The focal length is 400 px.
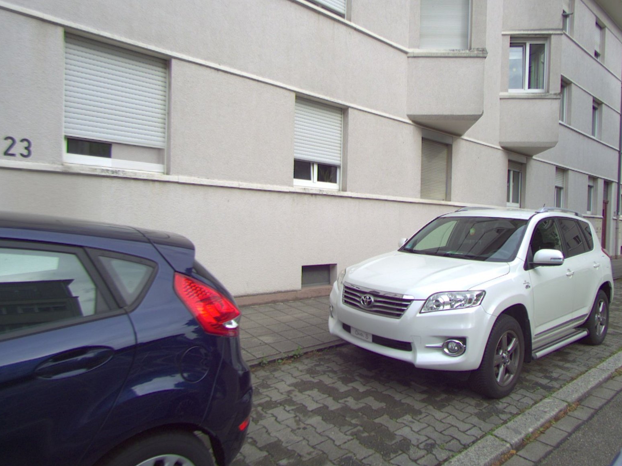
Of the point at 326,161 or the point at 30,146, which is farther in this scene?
the point at 326,161

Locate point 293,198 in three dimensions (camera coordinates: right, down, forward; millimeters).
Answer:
(-282, -552, 6687)

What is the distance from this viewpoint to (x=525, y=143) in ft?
36.4

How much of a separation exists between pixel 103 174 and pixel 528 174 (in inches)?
452

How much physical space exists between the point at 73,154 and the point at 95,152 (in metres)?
0.46

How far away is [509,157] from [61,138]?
10.8 m

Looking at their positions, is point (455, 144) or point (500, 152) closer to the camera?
point (455, 144)

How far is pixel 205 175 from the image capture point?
18.9 feet

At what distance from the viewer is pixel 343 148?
24.6 ft

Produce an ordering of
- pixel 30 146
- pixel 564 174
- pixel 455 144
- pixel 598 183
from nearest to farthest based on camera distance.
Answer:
pixel 30 146 < pixel 455 144 < pixel 564 174 < pixel 598 183

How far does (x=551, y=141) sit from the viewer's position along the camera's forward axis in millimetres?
10618

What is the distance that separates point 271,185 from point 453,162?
512cm

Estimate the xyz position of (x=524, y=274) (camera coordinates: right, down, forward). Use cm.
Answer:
(204, 38, 373)

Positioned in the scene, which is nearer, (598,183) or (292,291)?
(292,291)

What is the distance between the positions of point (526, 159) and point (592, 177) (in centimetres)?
611

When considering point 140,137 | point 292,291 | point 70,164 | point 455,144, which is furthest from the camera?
point 455,144

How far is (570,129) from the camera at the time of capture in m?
13.8

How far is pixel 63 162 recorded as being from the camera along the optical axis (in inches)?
192

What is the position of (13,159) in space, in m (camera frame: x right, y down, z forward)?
(-3.19, -0.76, 4.46)

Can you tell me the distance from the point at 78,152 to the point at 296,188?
3085 mm

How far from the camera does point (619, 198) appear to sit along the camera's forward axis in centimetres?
1727

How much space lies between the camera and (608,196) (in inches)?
682

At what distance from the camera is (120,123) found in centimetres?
523
